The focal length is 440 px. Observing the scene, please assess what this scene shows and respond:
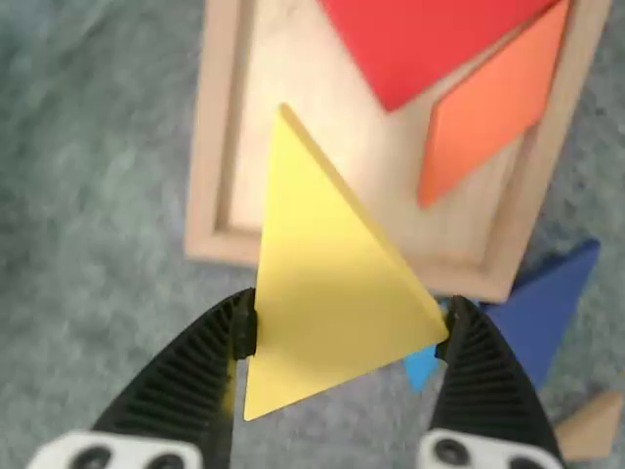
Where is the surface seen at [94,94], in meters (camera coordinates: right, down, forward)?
(-0.077, -0.049, 0.160)

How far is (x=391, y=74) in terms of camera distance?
149mm

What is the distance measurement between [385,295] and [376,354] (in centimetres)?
1.8

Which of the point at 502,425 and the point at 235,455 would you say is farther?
the point at 235,455

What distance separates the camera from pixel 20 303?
182 millimetres

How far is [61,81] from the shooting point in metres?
0.159

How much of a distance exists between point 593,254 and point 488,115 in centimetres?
6.8

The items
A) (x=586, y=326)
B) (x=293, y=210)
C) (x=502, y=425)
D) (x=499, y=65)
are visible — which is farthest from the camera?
(x=586, y=326)

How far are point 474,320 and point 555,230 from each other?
85 millimetres

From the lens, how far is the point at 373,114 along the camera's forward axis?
0.157 meters

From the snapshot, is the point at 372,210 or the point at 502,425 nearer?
the point at 502,425

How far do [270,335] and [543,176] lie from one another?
117mm

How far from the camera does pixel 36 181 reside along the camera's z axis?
6.59 inches

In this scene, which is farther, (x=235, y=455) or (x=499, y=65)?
(x=235, y=455)

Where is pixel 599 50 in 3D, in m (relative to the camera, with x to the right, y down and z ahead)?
(0.100, -0.062, 0.152)

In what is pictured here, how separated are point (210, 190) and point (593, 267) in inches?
5.83

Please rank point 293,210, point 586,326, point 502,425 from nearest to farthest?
point 502,425, point 293,210, point 586,326

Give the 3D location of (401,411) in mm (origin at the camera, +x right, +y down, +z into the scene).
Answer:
(42, 82, 201)

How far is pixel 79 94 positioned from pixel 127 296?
0.079 m

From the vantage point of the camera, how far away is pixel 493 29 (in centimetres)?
14.5

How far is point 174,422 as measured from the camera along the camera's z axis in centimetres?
8.1

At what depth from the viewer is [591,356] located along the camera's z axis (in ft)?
0.627

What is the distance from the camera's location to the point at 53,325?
186mm
